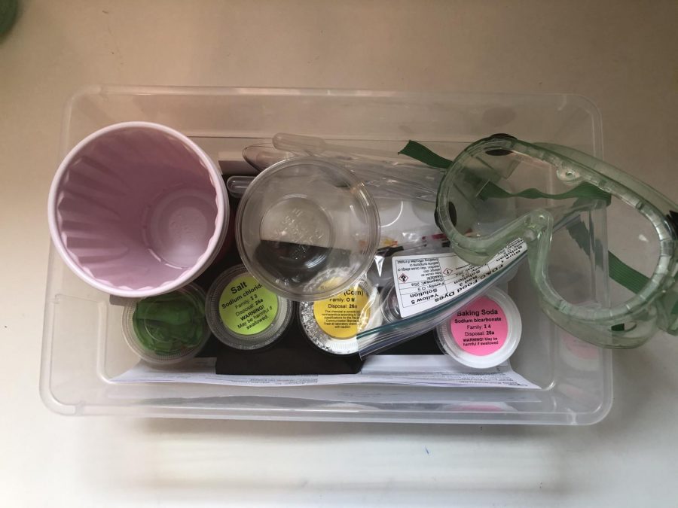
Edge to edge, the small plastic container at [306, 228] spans 9 centimetres.
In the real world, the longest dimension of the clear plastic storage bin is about 33 centimetres.
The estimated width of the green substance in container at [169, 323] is 4 centimetres.
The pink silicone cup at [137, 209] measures 10 centimetres across.
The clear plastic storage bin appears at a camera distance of 43 centimetres.
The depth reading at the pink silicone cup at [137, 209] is 42 centimetres.
